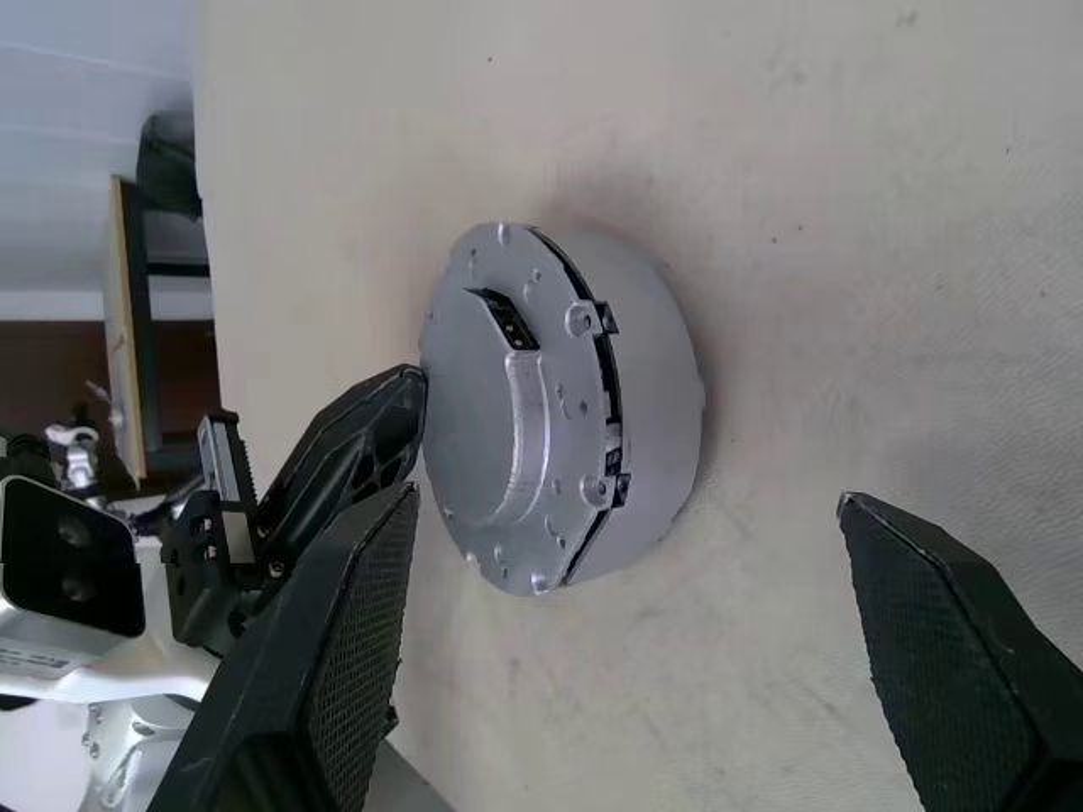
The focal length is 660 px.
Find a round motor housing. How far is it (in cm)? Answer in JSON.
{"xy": [566, 413], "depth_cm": 13.8}
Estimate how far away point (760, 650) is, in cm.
14.9
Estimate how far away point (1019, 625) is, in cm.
6.8
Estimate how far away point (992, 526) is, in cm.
10.9
